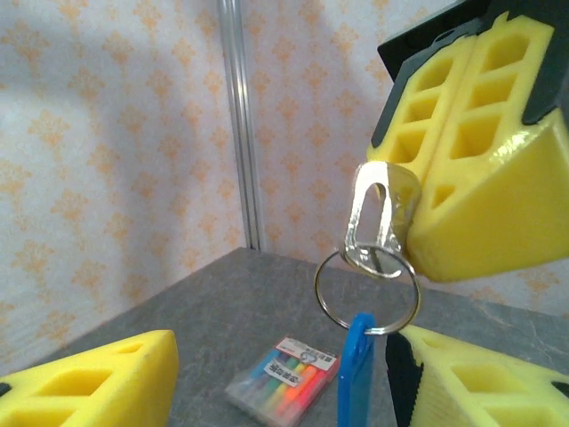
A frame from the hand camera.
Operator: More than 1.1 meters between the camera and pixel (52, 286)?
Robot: No
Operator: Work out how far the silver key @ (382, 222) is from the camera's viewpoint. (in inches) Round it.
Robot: Around 3 inches
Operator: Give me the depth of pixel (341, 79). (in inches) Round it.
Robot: Around 28 inches
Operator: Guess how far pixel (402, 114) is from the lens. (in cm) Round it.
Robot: Around 10 centimeters
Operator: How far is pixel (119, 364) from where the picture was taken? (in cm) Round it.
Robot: Around 7 centimeters
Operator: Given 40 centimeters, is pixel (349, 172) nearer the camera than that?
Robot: No
